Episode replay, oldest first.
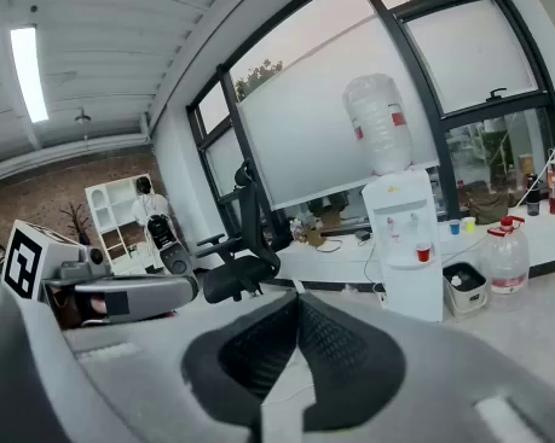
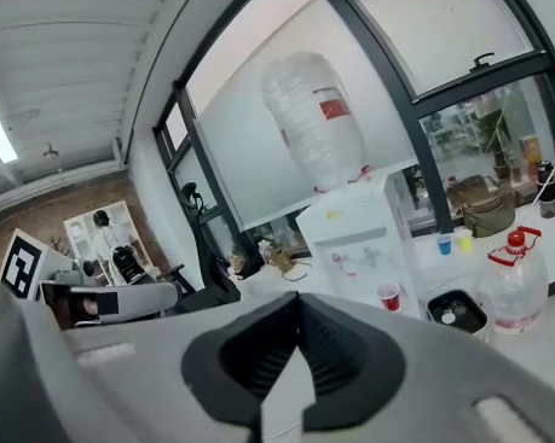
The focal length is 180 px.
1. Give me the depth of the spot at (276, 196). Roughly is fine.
145 cm
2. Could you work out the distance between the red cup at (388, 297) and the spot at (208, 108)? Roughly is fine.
200 cm
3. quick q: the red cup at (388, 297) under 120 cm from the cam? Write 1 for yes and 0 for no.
1
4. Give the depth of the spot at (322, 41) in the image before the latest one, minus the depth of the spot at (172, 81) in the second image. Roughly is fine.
-53 cm
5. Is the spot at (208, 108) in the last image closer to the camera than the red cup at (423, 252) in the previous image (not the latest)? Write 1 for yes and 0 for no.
0
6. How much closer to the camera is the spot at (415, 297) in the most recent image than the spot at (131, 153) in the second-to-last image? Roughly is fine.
215 cm
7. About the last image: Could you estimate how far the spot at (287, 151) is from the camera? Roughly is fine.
123 cm
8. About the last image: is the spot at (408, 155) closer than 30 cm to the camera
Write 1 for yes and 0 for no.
0
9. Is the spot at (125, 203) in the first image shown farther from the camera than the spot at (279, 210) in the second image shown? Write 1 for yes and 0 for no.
1
